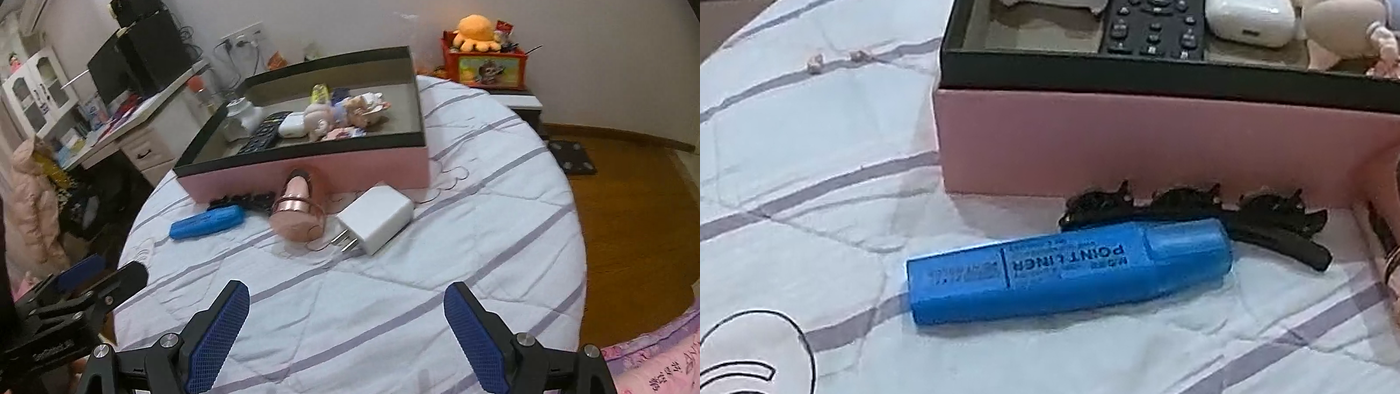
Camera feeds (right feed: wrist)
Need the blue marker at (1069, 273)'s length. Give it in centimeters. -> It's 10.3 cm long.
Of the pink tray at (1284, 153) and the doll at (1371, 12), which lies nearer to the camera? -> Pretty sure it's the pink tray.
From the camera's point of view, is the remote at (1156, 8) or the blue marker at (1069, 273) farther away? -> Farther: the remote
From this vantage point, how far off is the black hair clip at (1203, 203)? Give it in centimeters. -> 24.6 cm from the camera.
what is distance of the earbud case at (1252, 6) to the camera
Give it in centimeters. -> Somewhere near 30.8 cm.
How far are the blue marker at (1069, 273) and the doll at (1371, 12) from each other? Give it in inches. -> That's roughly 7.0 in.
